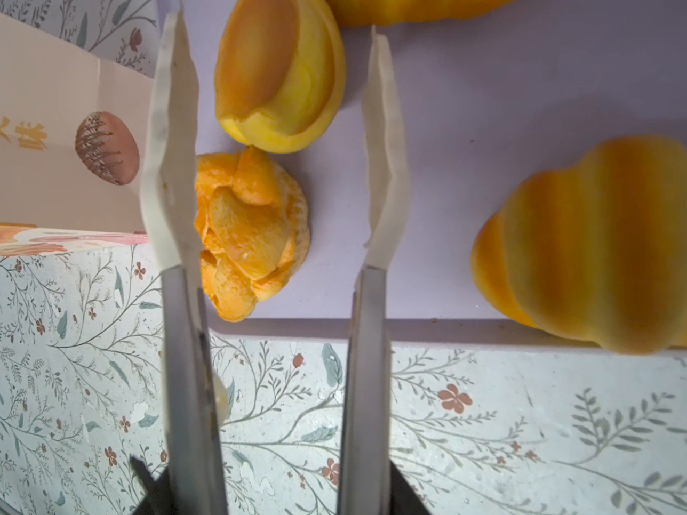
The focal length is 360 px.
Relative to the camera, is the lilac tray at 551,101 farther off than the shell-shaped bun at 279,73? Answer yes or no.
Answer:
yes
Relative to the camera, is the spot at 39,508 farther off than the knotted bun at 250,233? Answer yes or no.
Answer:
yes
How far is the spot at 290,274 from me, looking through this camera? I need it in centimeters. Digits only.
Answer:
19.8
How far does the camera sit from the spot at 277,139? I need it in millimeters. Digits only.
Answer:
160
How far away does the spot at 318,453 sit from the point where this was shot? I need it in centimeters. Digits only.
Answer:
22.3
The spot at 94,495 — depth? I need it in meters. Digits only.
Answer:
0.328
